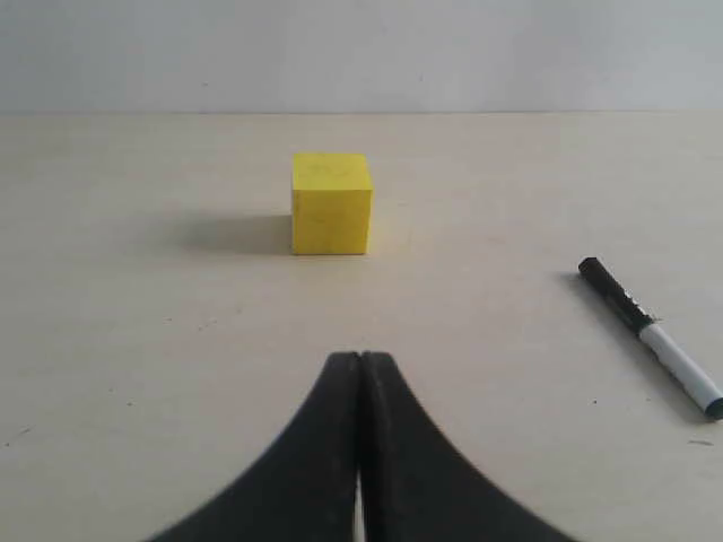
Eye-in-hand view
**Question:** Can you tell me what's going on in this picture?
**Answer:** A yellow cube and a black and white marker rest on a pale, lightly scuffed tabletop, with the dark tips of a gripper poking in from the bottom.

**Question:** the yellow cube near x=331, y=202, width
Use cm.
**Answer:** Approx. 5.9 cm

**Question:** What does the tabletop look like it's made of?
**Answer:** It looks like pale wood or a wood-like laminate.

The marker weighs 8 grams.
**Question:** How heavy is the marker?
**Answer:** 8 grams

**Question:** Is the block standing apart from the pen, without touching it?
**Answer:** Yes, the two are well apart with bare surface between them.

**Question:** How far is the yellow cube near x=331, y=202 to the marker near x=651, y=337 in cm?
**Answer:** Approx. 23.9 cm

